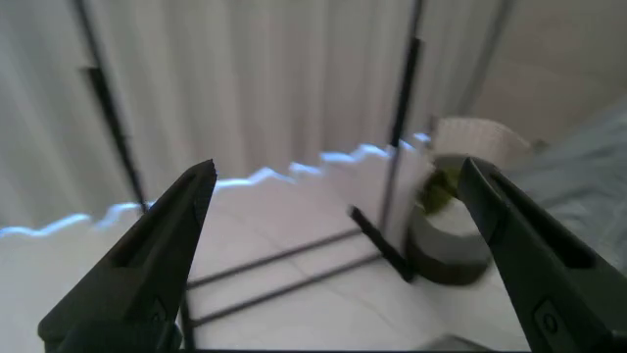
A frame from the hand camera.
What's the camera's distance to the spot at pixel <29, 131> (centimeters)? ~105.7 centimeters
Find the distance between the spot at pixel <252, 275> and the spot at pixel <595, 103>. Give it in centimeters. ~150.2 centimeters
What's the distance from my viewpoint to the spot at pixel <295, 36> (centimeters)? ~125.5 centimeters
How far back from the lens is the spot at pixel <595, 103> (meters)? ~1.271 meters
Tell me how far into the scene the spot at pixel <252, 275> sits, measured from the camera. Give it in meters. ~1.101 meters
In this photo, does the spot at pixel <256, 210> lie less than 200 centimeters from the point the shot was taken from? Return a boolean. true
